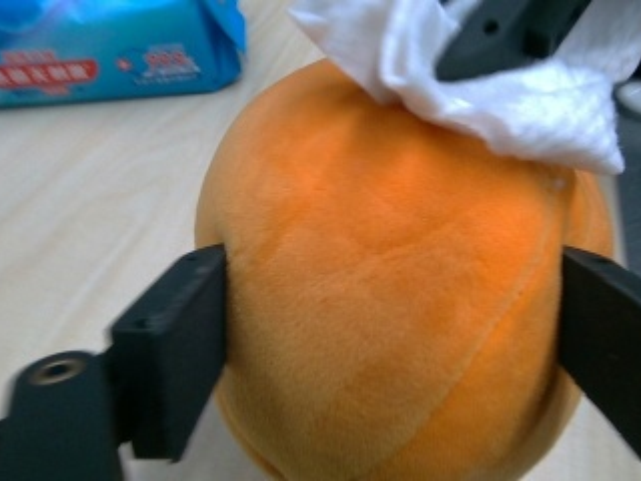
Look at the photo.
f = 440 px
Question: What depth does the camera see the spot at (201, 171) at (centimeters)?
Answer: 23.4 cm

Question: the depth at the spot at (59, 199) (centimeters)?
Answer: 22.2 cm

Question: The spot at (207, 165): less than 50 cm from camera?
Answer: yes

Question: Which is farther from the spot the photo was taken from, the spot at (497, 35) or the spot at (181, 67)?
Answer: the spot at (181, 67)

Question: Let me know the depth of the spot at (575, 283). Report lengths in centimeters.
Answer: 7.8 cm

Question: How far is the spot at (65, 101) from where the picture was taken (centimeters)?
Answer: 26.4 cm

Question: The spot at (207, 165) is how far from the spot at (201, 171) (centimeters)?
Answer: 0.5 cm

